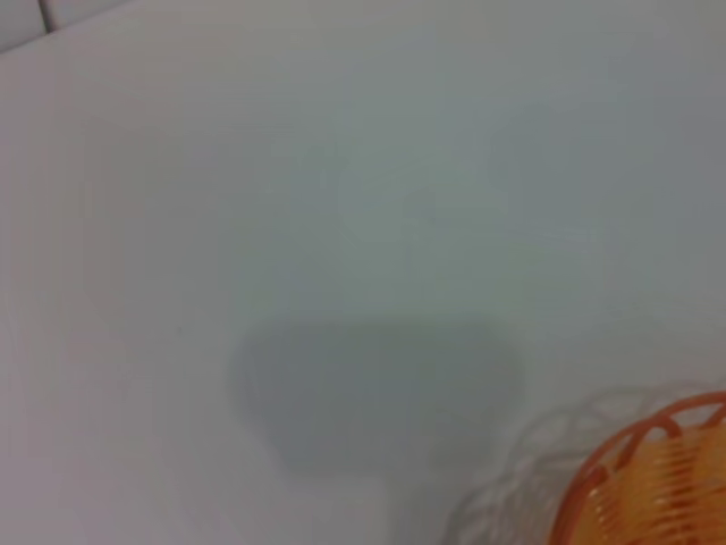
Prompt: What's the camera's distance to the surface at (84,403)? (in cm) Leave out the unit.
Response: 23.8

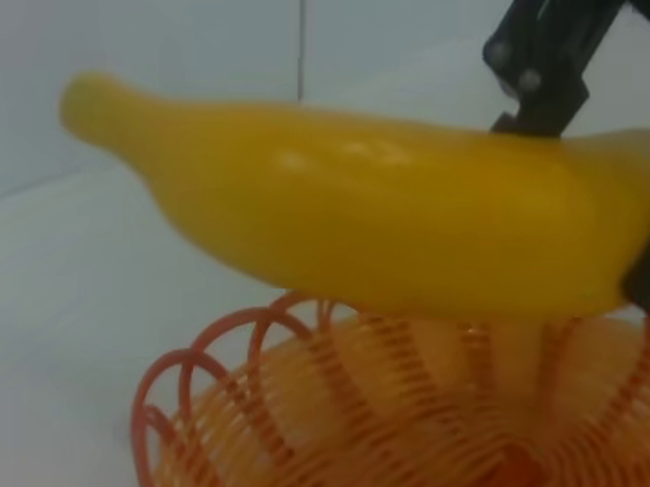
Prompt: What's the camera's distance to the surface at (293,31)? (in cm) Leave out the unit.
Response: 66.8

